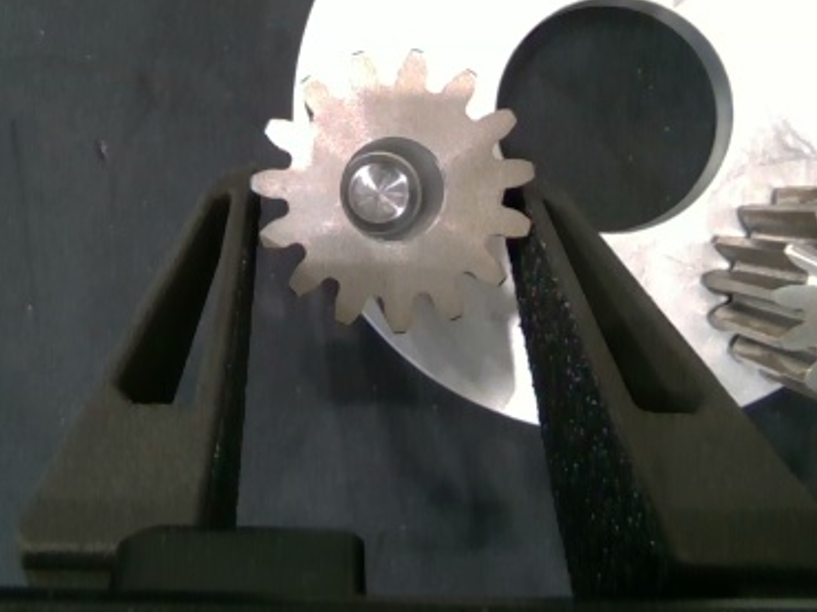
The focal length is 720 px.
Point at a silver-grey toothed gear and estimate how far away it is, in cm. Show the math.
Position in the image: (396, 180)
Edge pixels: (294, 290), (468, 117)
Size in the image = √((468 - 294)² + (290 - 117)²) = 245 px
Actual size ≈ 3.7 cm
Depth = focal length × actual size / size in the image = 720 × 3.7 / 245 = 10.9 cm
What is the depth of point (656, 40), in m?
0.159
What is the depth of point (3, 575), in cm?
16.8
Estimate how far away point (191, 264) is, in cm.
9.8
